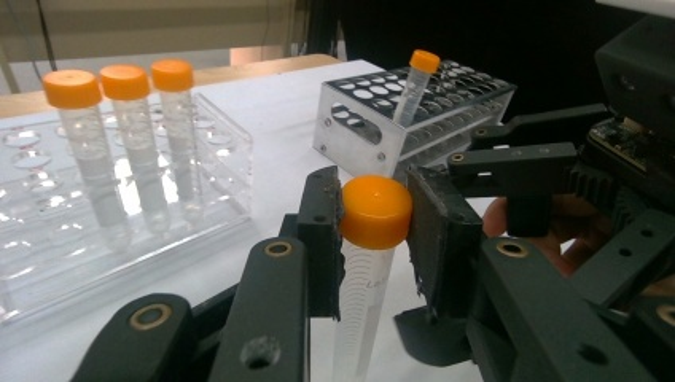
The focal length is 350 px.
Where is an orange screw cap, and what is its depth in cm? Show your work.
Pixel: (172, 70)
Opposite edges: (152, 75), (191, 75)
Apparent span = 191 − 152 = 39 px
True span ≈ 2.0 cm
Distance = focal length × true span / apparent span = 350 × 2.0 / 39 = 17.9 cm
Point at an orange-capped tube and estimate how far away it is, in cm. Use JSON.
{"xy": [376, 196], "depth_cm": 10.9}
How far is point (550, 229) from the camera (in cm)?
16.3
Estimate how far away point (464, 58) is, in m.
1.128
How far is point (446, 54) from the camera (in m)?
1.176
